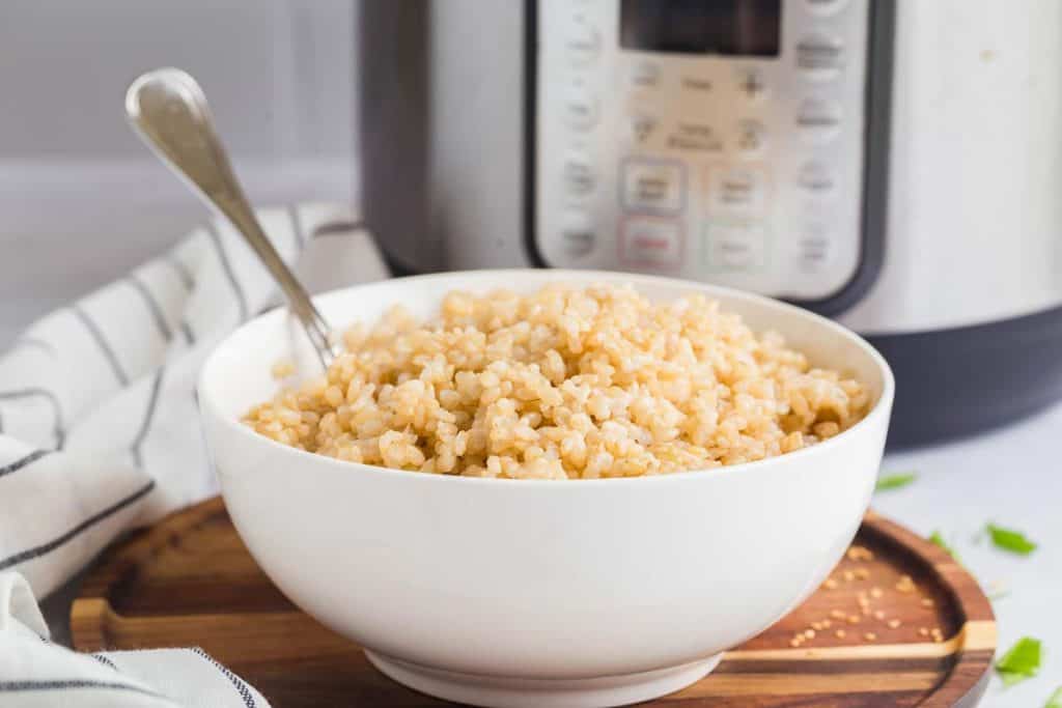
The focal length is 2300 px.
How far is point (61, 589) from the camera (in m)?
0.645
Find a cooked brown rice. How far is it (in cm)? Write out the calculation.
Location: (563, 388)
Endpoints: (249, 413), (860, 388)
Size in the image = √((860 - 249)² + (413 - 388)²) = 612 px
Physical size ≈ 15.4 cm
Distance = focal length × physical size / size in the image = 2300 × 15.4 / 612 = 57.9 cm
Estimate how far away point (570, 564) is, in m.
0.527
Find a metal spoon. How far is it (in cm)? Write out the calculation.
Location: (213, 177)
Endpoints: (142, 76), (334, 358)
Size in the image = √((334 - 142)² + (358 - 76)²) = 341 px
Physical size ≈ 10.3 cm
Distance = focal length × physical size / size in the image = 2300 × 10.3 / 341 = 69.5 cm
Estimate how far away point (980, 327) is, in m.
0.714
